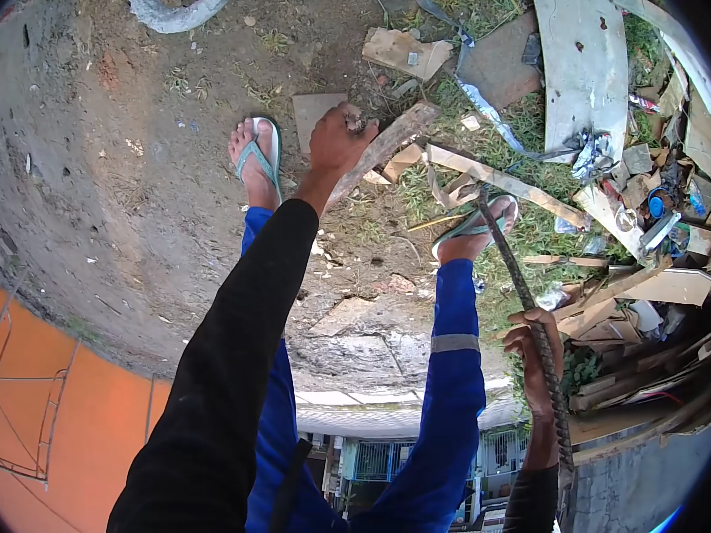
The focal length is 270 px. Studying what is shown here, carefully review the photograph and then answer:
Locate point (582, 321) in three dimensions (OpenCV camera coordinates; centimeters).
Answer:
(99.8, 24.0, 86.9)

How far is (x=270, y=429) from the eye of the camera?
0.36m

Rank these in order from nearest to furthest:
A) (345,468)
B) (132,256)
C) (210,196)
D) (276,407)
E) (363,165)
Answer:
(276,407) < (363,165) < (210,196) < (132,256) < (345,468)

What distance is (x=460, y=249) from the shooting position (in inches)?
25.33

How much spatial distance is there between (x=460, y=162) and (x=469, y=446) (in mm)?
538

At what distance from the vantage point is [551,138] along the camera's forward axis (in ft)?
1.29

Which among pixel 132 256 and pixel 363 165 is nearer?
pixel 363 165

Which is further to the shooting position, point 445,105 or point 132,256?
point 132,256

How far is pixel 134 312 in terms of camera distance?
53.70 inches

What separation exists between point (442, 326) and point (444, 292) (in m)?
0.09

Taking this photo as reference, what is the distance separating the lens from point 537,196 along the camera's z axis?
0.53 m

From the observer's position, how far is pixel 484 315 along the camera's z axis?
104.9 centimetres

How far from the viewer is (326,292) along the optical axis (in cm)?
103.8

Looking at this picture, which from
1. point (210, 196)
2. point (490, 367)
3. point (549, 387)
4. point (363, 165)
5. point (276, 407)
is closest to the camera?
point (549, 387)

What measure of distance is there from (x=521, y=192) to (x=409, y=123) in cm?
31.9

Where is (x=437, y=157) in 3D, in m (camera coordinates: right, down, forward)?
(0.176, -0.229, 0.530)

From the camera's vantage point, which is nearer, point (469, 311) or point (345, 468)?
point (469, 311)

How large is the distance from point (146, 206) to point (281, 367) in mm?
739

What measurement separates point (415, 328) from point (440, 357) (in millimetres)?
786

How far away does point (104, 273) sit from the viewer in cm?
103.5

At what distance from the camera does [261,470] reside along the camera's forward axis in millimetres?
329

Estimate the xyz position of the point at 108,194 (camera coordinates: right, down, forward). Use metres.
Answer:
(-0.893, -0.267, 0.666)

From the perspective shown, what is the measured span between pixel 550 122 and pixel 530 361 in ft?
1.40
